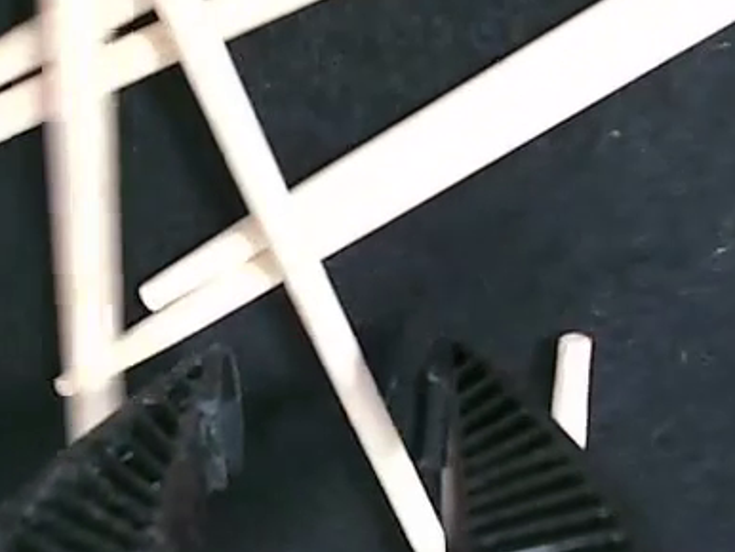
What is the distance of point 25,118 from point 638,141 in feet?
0.290

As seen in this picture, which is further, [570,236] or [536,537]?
[570,236]

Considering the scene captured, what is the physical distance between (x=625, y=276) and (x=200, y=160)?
0.068 m

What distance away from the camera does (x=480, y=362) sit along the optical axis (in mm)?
119

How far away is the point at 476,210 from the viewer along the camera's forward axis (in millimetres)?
131

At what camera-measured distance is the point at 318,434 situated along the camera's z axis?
0.476 ft

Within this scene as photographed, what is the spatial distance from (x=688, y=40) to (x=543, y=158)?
2.5 cm

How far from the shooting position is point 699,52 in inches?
4.93

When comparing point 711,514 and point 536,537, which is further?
point 711,514

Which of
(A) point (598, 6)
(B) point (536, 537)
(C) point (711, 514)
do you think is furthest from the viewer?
(C) point (711, 514)

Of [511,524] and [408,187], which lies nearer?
[511,524]

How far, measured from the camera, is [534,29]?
0.399 ft

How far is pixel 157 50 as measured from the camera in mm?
117

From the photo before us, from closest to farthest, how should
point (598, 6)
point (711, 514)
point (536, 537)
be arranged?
point (536, 537) < point (598, 6) < point (711, 514)

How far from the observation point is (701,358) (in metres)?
0.146

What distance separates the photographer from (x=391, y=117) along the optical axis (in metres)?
0.124

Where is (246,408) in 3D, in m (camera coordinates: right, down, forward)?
(-0.020, 0.022, 0.142)

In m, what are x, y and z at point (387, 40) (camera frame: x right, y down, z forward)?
(0.003, -0.033, 0.120)

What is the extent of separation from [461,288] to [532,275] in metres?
0.011

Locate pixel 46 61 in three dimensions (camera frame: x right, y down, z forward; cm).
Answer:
(-4.4, -3.0, 11.6)

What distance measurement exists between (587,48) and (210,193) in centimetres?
5.7

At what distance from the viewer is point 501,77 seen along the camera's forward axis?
12.4cm

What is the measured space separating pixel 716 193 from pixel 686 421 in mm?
40
